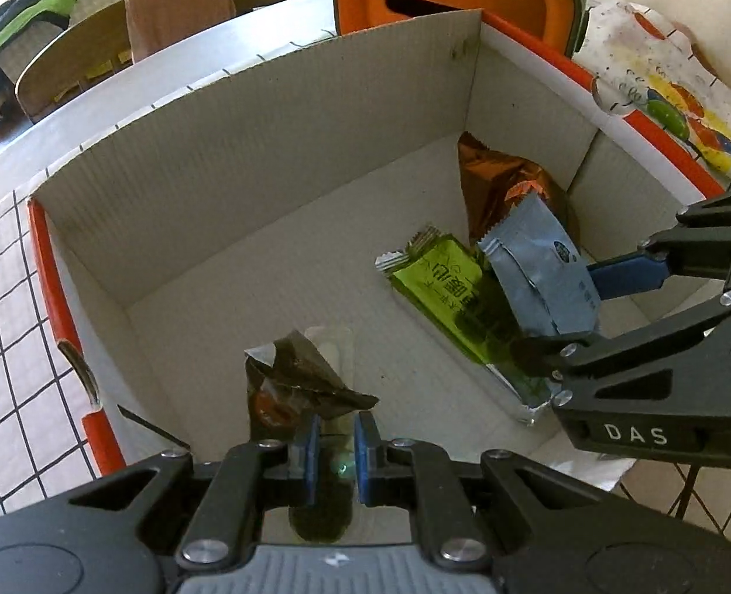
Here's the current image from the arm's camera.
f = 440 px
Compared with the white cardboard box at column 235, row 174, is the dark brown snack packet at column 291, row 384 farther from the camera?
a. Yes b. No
b. No
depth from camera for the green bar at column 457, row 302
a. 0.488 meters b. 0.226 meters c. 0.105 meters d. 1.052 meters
b. 0.226 meters
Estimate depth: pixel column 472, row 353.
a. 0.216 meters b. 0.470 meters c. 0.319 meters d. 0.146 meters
a. 0.216 meters
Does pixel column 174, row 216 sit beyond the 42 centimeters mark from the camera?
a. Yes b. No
b. No
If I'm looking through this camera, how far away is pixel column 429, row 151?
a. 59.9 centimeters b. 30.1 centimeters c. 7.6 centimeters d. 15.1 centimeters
b. 30.1 centimeters
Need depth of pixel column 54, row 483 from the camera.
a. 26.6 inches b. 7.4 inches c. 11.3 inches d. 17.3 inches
b. 7.4 inches
